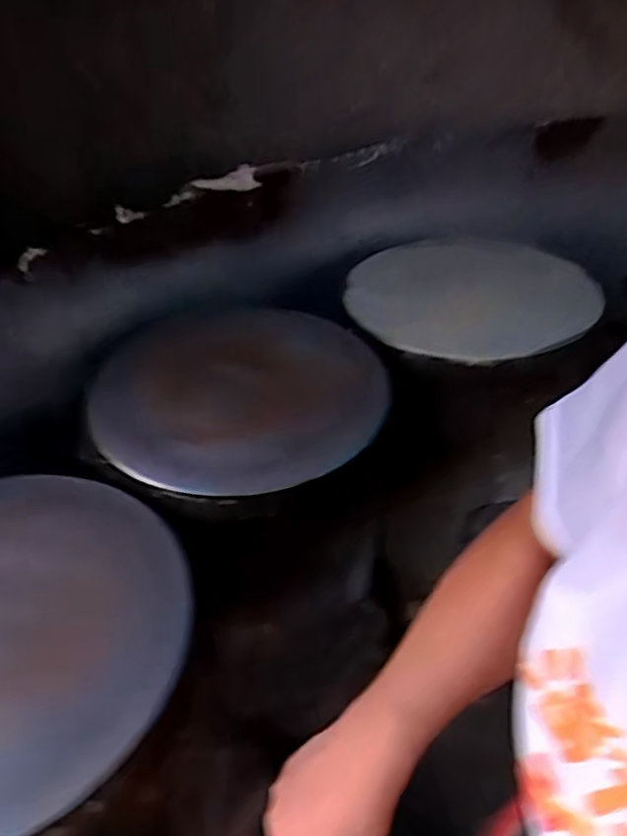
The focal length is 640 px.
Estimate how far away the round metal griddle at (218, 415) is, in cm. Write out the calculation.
Edge pixels: (85, 419), (390, 389)
Actual span ≈ 39.3 cm
Span in pixels = √((390 − 85)² + (419 − 389)²) = 306 px
Distance from the camera = focal length × actual span / span in pixels = 640 × 39.3 / 306 = 82.2 cm
